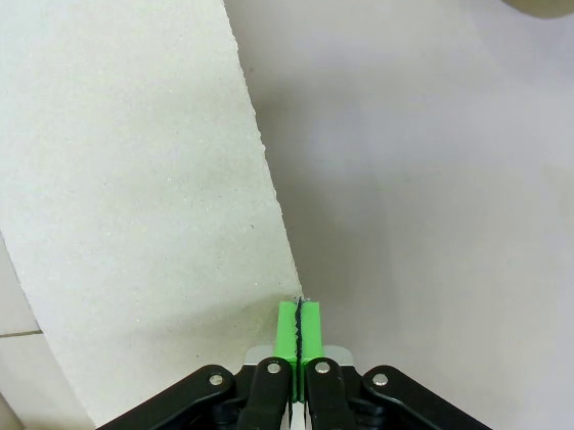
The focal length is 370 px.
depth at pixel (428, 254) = 8.9 inches
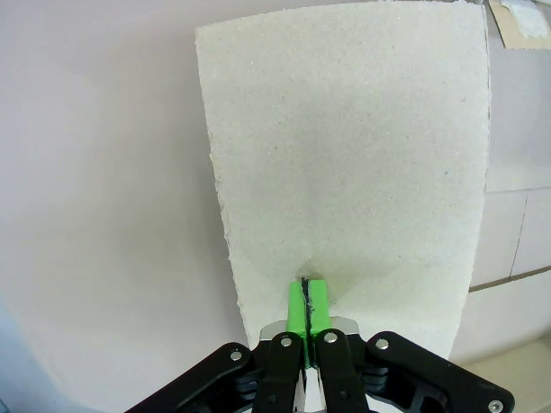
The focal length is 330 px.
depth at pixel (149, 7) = 7.4 inches
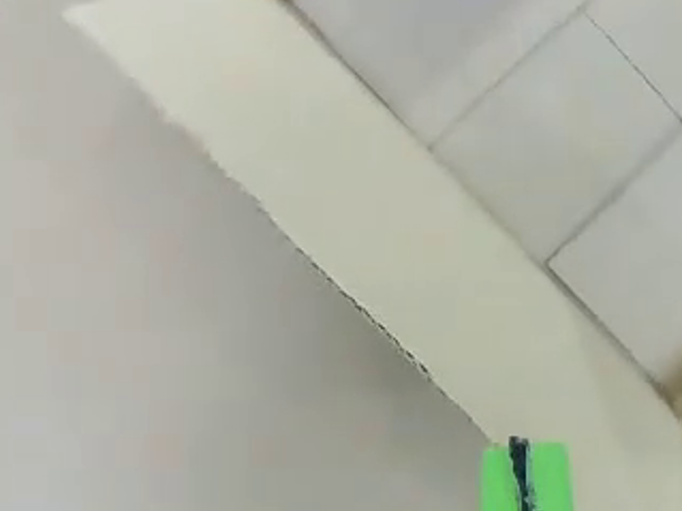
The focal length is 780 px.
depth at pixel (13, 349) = 19.7 inches
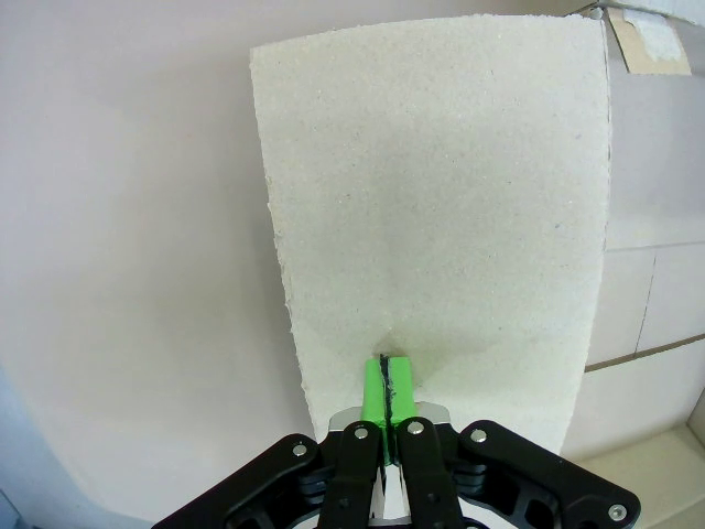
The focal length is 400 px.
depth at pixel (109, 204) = 9.0 inches
